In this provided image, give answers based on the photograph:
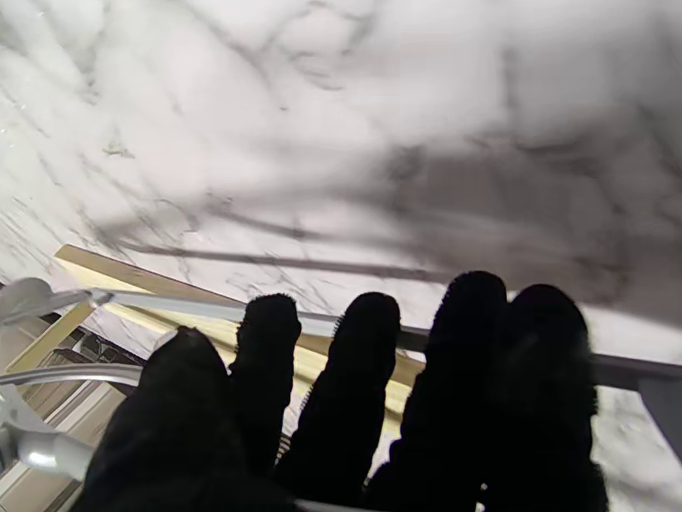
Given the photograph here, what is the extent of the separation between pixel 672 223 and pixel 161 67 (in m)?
0.16

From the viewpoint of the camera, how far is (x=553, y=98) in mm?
108

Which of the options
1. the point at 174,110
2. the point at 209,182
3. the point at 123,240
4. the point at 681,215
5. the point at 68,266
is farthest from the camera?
the point at 68,266

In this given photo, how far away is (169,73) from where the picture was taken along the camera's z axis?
15.8cm

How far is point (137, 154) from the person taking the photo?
209mm

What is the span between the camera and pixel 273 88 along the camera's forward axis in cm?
14.2

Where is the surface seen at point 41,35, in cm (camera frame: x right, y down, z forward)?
(-12.1, -8.9, 17.5)

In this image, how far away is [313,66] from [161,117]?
8.0cm

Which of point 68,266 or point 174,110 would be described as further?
point 68,266

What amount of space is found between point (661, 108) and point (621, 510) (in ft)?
0.72

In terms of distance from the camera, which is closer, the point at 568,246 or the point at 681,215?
the point at 681,215

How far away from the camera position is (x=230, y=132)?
0.17 metres

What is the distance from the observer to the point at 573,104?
0.11 meters

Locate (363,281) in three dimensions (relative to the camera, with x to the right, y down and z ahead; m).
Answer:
(0.009, 0.011, 0.196)

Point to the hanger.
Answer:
(33, 445)

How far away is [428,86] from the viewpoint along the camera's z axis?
0.12 m

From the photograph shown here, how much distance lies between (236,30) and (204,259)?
151 mm

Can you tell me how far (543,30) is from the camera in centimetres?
9.9
